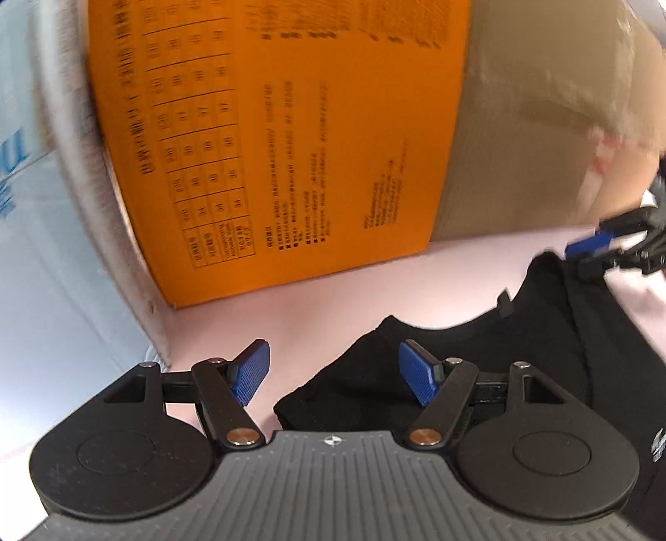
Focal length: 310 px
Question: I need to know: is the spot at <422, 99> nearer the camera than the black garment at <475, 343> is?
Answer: yes

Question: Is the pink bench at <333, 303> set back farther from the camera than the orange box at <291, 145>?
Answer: yes

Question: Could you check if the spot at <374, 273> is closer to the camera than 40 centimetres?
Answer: yes

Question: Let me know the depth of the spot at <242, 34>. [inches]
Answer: Maybe 4.0 inches.

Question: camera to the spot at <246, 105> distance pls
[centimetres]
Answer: It's 12.6 centimetres away.

